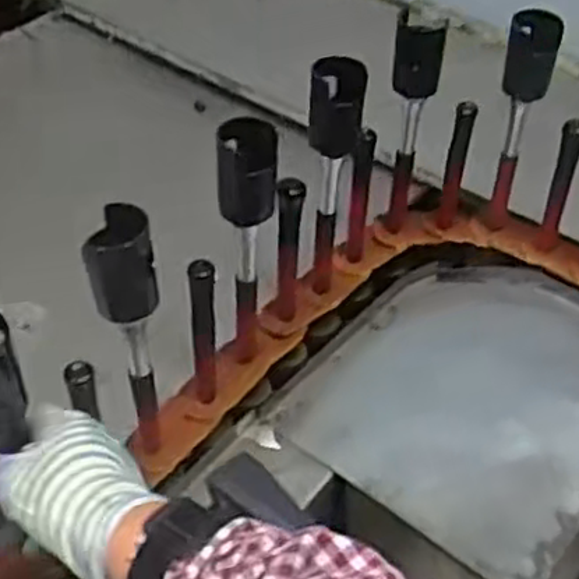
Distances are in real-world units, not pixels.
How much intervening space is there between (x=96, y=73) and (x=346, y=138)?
50.8cm

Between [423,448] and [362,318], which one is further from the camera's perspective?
[362,318]

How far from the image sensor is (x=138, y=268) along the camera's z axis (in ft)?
1.85

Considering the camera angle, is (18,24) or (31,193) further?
(18,24)

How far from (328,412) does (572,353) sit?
0.712 ft

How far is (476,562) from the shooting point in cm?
66.5

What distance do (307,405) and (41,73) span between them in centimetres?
58.7

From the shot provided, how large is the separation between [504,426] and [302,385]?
17.2cm

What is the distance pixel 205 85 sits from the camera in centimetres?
108.5

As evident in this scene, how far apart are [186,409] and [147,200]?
348 mm

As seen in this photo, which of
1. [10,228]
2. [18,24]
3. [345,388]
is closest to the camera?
[345,388]

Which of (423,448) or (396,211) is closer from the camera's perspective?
(423,448)

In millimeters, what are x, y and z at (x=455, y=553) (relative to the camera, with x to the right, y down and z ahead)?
(120, 191, 671)

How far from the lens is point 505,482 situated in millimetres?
712

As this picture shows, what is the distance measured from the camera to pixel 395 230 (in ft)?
2.95

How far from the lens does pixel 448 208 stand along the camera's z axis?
86.8 centimetres

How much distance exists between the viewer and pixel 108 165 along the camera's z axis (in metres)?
1.04

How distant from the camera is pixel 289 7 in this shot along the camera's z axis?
1157 mm

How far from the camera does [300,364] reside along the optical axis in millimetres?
805

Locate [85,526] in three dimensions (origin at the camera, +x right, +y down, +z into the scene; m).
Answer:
(-0.103, 0.120, 0.478)

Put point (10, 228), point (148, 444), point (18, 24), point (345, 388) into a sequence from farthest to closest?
point (18, 24)
point (10, 228)
point (345, 388)
point (148, 444)

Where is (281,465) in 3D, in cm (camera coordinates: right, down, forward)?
(-0.6, 13.7, 73.0)

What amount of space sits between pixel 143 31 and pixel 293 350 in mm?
545
